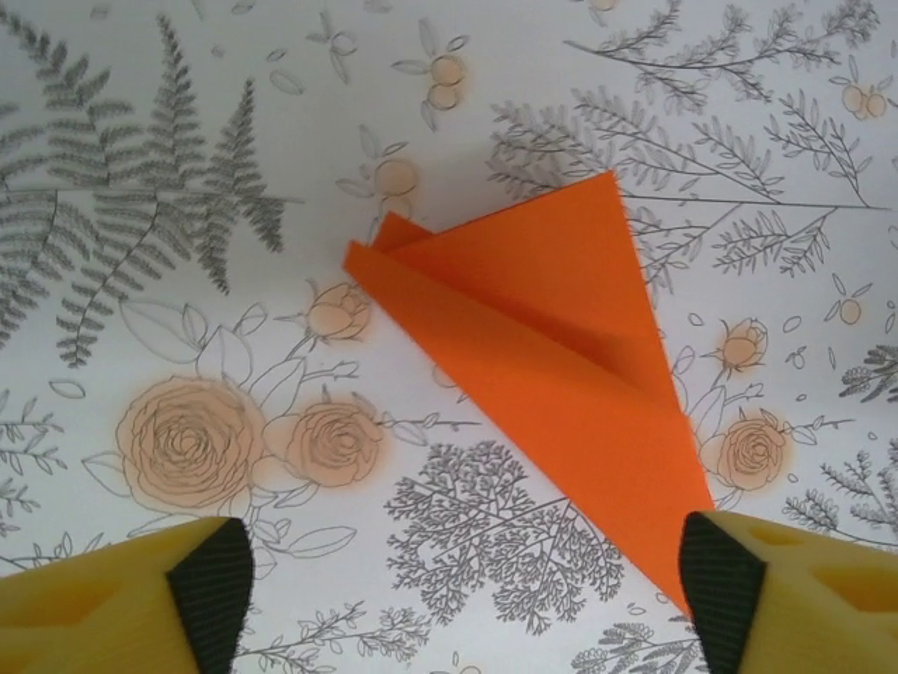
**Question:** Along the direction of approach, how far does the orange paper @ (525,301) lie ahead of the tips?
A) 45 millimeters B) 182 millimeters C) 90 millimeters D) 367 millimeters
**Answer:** C)

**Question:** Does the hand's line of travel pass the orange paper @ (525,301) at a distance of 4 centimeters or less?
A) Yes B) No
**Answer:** A)

